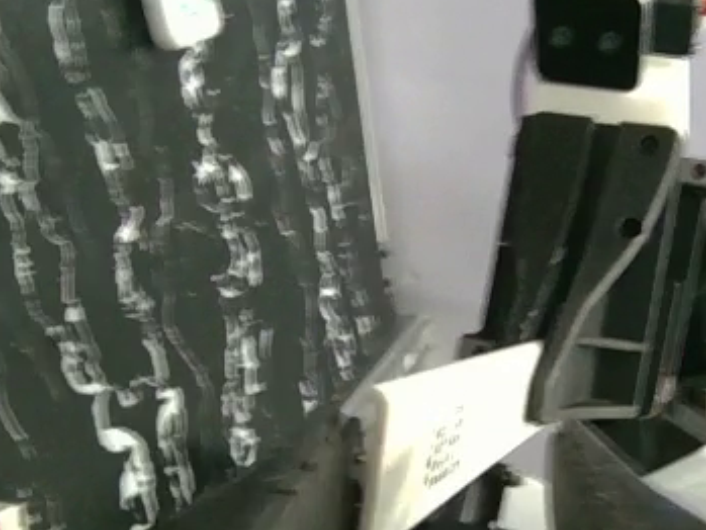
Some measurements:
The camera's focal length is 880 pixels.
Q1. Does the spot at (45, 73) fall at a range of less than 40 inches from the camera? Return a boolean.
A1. true

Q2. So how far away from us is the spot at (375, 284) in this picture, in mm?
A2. Around 777 millimeters.

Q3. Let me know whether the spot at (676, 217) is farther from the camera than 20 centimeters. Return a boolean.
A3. true

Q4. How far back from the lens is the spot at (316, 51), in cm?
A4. I'd estimate 66.9 centimeters.

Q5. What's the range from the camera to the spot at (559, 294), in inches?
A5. That's 10.5 inches.

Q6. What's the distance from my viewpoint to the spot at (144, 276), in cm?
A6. Looks like 47.5 centimeters.

